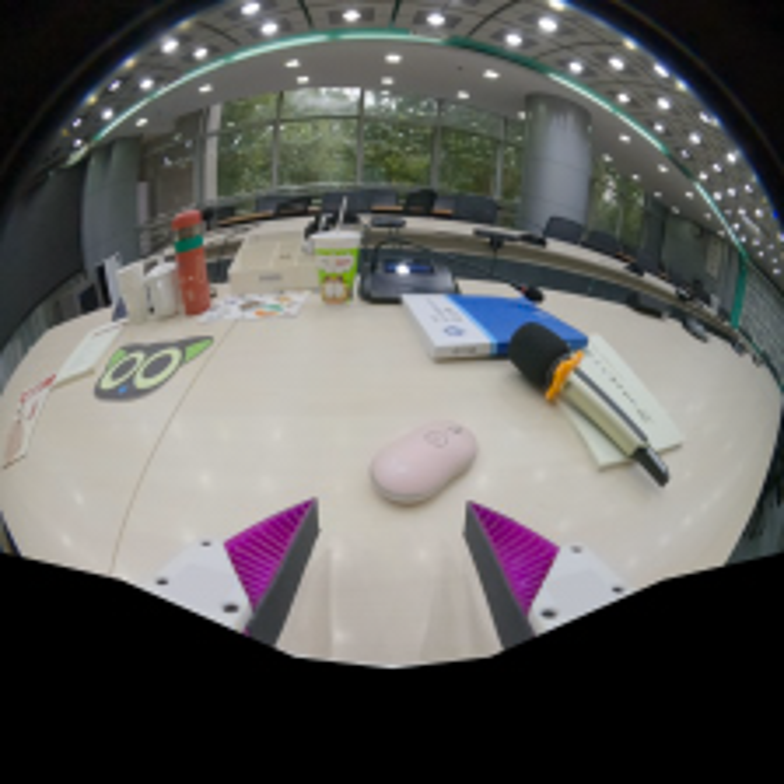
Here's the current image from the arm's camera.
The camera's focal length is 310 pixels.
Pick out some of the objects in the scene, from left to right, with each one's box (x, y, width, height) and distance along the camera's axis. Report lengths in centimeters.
- white mug: [144, 262, 34, 56]; 46.1 cm
- red bottle: [172, 210, 38, 105]; 44.4 cm
- black office chair: [203, 206, 31, 25]; 332.5 cm
- beige box: [228, 231, 90, 63]; 61.3 cm
- black office chair: [256, 196, 24, 21]; 339.5 cm
- black office chair: [273, 196, 39, 21]; 223.5 cm
- black electronic device: [360, 256, 98, 48]; 58.1 cm
- pink computer mouse: [371, 420, 105, 84]; 23.8 cm
- black office chair: [371, 189, 31, 25]; 400.7 cm
- blue and white book: [402, 294, 186, 66]; 44.3 cm
- black office chair: [402, 189, 36, 28]; 246.6 cm
- black office chair: [455, 196, 45, 28]; 263.1 cm
- black microphone: [508, 322, 160, 164]; 33.9 cm
- black office chair: [542, 217, 42, 28]; 273.6 cm
- white paper notepad: [560, 336, 122, 133]; 42.5 cm
- black office chair: [581, 231, 42, 28]; 293.7 cm

